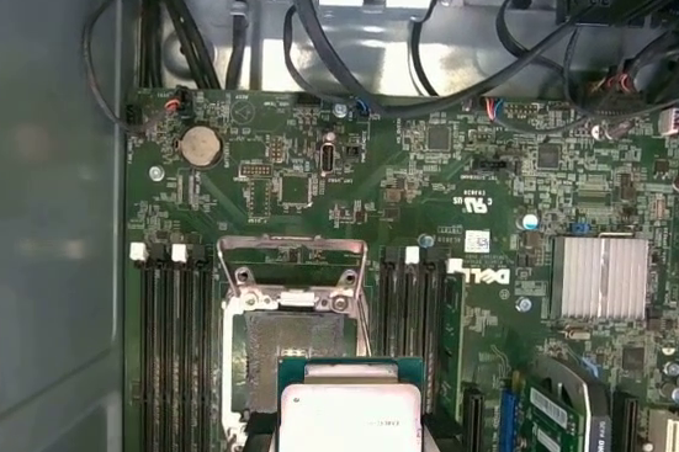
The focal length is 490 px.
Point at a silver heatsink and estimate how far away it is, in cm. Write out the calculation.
Location: (600, 277)
Opposite edges: (552, 276), (647, 279)
Apparent size = sqrt((647 - 552)**2 + (279 - 276)**2) = 95 px
Actual size ~ 4.8 cm
Distance = focal length * actual size / apparent size = 490 * 4.8 / 95 = 24.8 cm
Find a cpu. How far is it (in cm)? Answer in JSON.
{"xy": [350, 446], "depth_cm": 14.1}
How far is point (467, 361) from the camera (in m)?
0.26
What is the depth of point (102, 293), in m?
0.24
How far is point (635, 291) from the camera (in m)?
0.25
